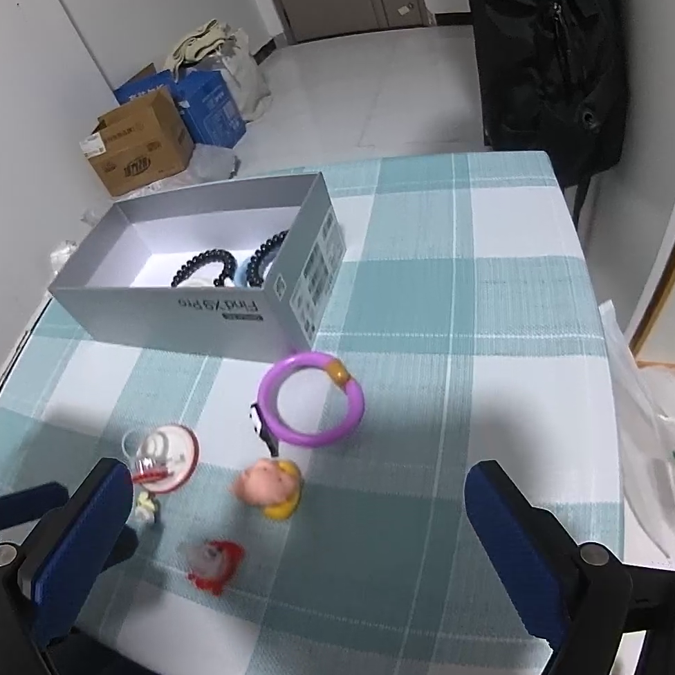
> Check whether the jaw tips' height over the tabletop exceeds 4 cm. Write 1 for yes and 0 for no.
1
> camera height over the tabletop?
around 18.4 cm
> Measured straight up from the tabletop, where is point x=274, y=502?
around 1.5 cm
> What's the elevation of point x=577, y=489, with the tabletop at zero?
around 0.0 cm
